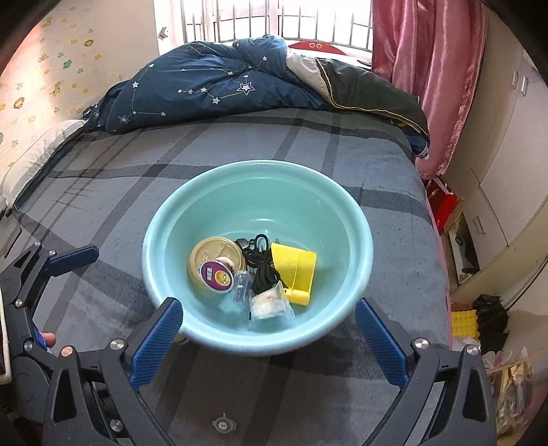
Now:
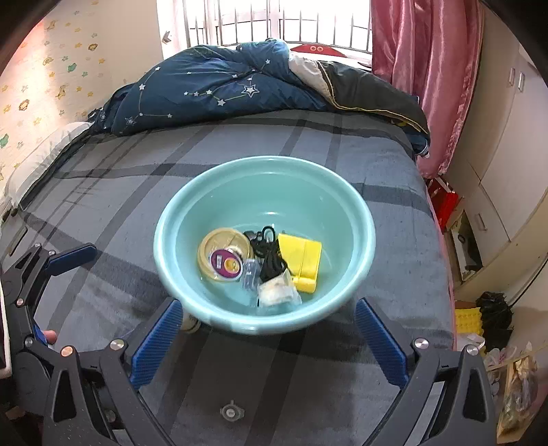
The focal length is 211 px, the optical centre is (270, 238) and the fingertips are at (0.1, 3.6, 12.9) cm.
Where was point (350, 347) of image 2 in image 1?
[344, 361]
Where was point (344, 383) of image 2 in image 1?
[337, 397]
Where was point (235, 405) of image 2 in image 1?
[227, 418]
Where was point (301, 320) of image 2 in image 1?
[295, 342]
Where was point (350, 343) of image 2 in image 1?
[344, 357]
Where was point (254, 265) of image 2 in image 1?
[246, 276]
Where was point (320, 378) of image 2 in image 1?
[313, 392]
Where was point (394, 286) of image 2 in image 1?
[391, 298]
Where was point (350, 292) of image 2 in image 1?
[347, 309]
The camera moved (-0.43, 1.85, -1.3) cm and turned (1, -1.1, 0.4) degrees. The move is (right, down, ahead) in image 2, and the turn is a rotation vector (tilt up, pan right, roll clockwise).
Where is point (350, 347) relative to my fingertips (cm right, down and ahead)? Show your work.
Match in image 1: (344, 361)
Lens distortion: too large to triangulate
Depth ≈ 22.0 cm
Right of the camera ≈ 9.8 cm
Down from the camera ≈ 13.3 cm
Offset = (right, down, depth) − fingertips = (9.8, 13.3, 22.0) − (0.1, 3.6, 12.9) = (9.7, 9.7, 9.1) cm
Between the fingers? no
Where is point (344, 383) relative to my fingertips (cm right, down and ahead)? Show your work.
Match in image 1: (337, 397)
Lens distortion: too large to triangulate
Depth ≈ 19.2 cm
Right of the camera ≈ 8.6 cm
Down from the camera ≈ 16.9 cm
Offset = (right, down, depth) − fingertips = (8.6, 16.9, 19.2) − (0.1, 3.6, 12.9) = (8.5, 13.3, 6.3) cm
Between the fingers? no
